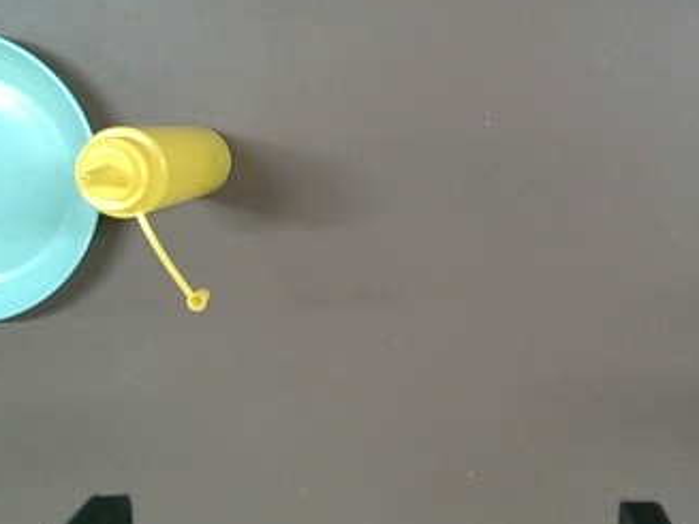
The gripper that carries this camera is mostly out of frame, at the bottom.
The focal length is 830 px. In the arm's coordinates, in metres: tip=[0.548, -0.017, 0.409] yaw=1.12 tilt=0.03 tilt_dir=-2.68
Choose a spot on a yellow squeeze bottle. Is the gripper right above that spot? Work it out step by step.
Yellow squeeze bottle: at (135, 172)
Where the gripper would land: (428, 244)
Offset right in the picture ~ -0.143 m
Offset up in the picture ~ 0.059 m
Picture right, in the arm's axes = (cos(yaw), sin(yaw)) = (cos(1.12), sin(1.12)) = (0.436, 0.900)
Picture up, in the arm's axes = (-sin(yaw), cos(yaw)) = (-0.900, 0.436)
Move = offset right * picture right + offset up * picture up = -0.143 * (0.436, 0.900) + 0.059 * (-0.900, 0.436) = (-0.115, -0.103) m
New position = tip + move = (0.548, -0.017) + (-0.115, -0.103) = (0.433, -0.120) m
Length of the move = sqrt((-0.115)**2 + (-0.103)**2) = 0.154 m
Lined up (within 0.02 m)? 0.154 >= 0.02, so no
